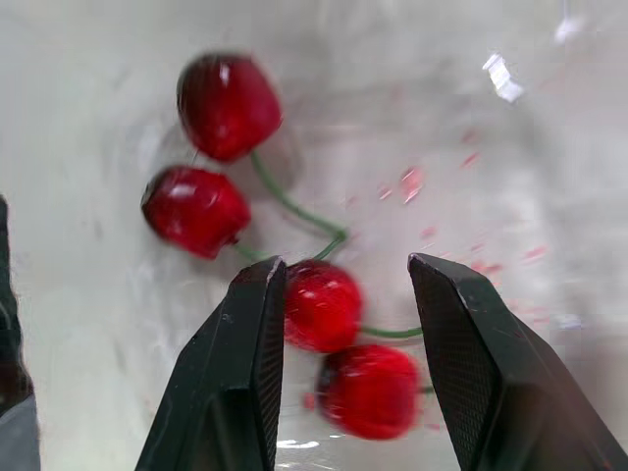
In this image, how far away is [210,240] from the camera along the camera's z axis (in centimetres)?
11.9

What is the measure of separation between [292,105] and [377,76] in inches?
1.15

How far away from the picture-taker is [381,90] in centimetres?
12.6

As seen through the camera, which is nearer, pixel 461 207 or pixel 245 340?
pixel 245 340

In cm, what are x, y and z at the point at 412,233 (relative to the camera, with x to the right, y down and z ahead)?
(3.2, -0.1, 12.7)

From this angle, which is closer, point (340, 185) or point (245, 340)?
point (245, 340)

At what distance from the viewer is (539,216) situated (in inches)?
4.81

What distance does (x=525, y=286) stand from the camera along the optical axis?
0.401 feet

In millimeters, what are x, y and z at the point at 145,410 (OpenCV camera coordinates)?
(-61, 63, 139)

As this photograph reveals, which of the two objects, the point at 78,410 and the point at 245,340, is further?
the point at 78,410

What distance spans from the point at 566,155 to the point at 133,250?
5.80 inches

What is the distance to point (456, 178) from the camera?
0.125m

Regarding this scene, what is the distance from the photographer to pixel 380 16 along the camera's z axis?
125 mm

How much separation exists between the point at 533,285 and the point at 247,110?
0.104 metres

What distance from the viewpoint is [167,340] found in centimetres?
13.7

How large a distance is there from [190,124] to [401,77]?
69mm

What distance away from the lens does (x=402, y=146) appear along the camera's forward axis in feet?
0.414

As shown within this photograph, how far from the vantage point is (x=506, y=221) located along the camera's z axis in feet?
0.405

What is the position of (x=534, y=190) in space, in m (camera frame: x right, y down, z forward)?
(0.070, -0.014, 0.122)

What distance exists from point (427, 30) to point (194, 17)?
0.078m

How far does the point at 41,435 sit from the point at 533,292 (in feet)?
0.600
